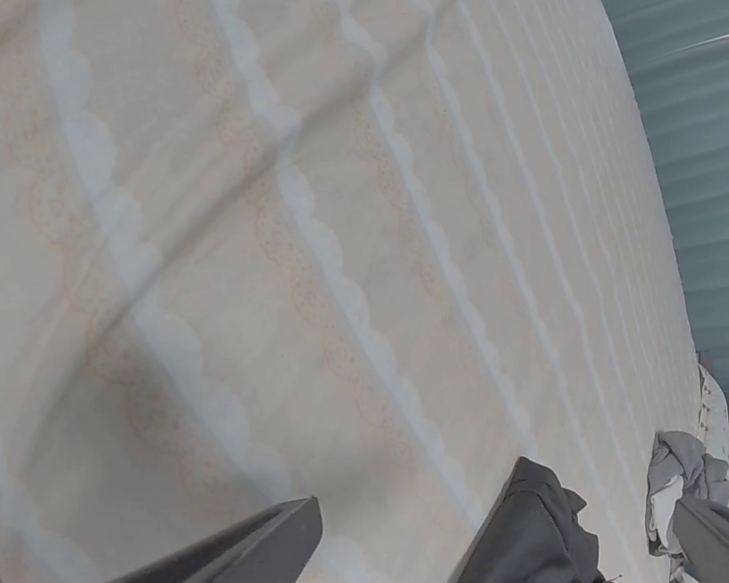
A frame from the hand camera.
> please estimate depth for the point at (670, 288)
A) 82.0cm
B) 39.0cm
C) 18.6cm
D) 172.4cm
A
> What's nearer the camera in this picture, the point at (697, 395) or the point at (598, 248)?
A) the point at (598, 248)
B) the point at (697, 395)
A
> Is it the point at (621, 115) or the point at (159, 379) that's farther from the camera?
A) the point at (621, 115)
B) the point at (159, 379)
A
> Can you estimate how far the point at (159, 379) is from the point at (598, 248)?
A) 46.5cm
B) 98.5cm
A
